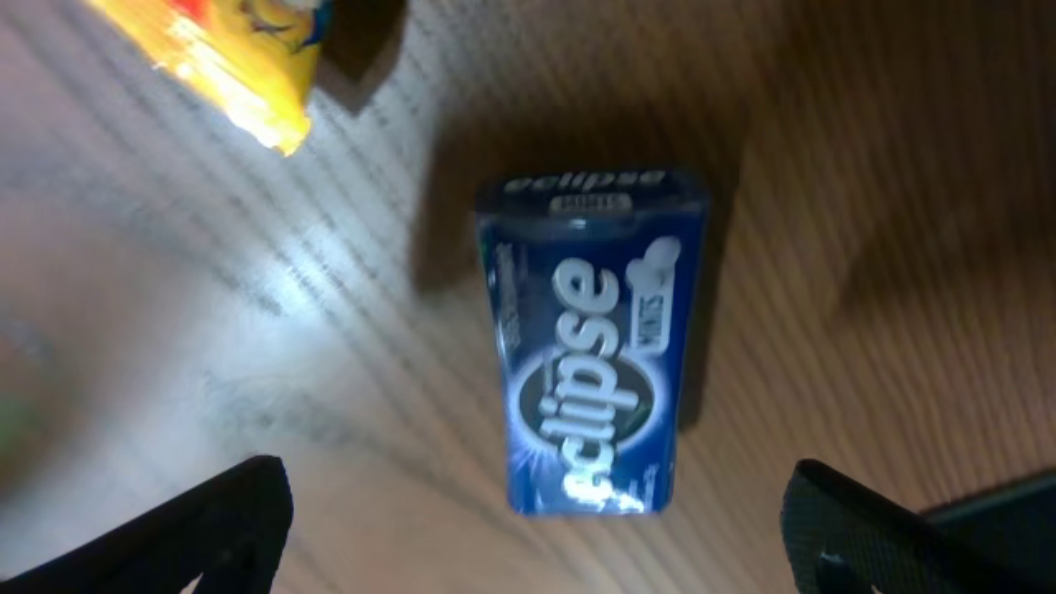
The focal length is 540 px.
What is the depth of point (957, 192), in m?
0.104
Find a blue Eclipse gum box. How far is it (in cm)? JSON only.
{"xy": [591, 236], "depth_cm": 8.6}
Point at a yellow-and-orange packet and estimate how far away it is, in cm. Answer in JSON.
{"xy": [236, 47], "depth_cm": 7.0}
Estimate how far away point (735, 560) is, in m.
0.167
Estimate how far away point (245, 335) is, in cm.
12.6
